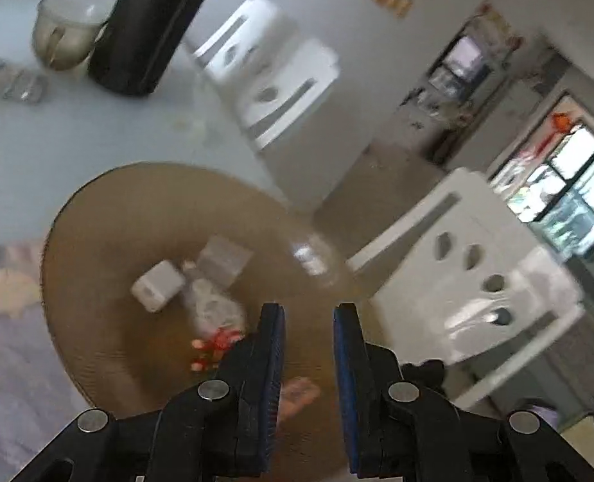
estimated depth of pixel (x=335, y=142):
1650 millimetres.
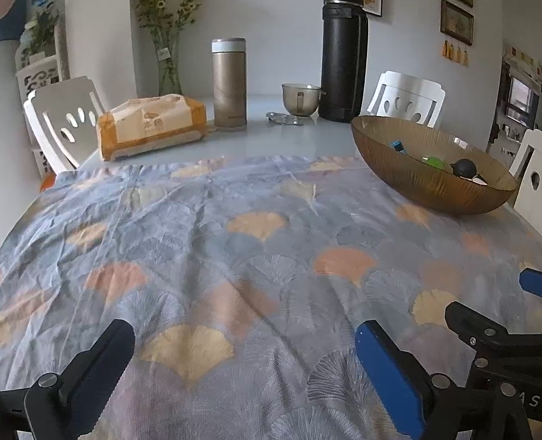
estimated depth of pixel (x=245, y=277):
209 millimetres.
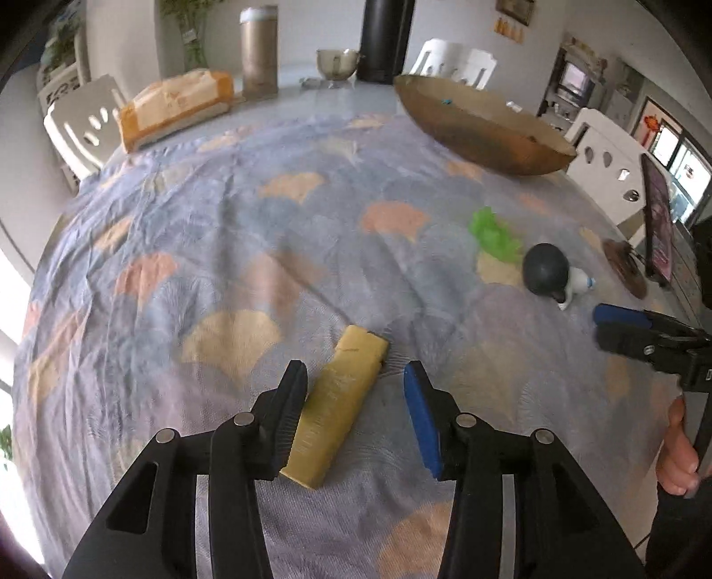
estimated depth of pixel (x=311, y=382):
128 millimetres.
